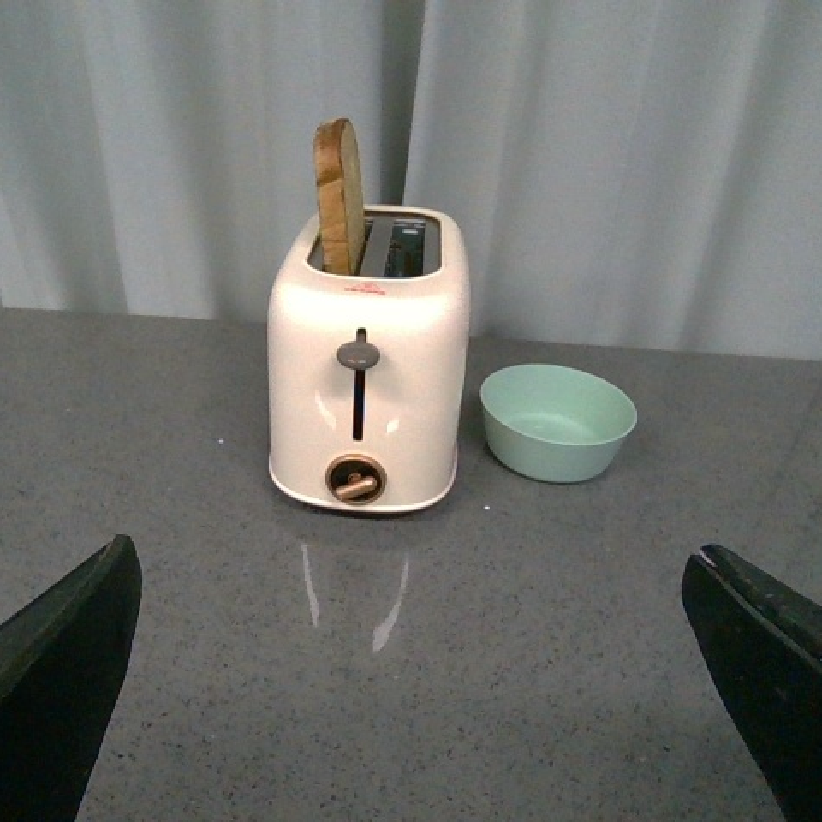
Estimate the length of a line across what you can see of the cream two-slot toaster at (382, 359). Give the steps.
True span ≈ 12.0 cm
Edges: (269, 359), (464, 359)
Span in pixels = 464 - 269 = 195 px
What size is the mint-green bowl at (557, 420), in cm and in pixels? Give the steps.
True span ≈ 11.3 cm
Edges: (485, 423), (634, 423)
Span in pixels = 634 - 485 = 149 px
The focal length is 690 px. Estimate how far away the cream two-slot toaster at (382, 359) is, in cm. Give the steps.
Distance = focal length · true span / span in pixels = 690 · 12.0 / 195 = 42.5 cm
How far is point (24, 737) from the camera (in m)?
0.071
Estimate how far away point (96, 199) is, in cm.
71.3
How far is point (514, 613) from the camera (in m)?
0.411
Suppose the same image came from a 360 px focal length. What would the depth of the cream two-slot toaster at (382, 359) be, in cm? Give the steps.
Distance = focal length · true span / span in pixels = 360 · 12.0 / 195 = 22.2 cm
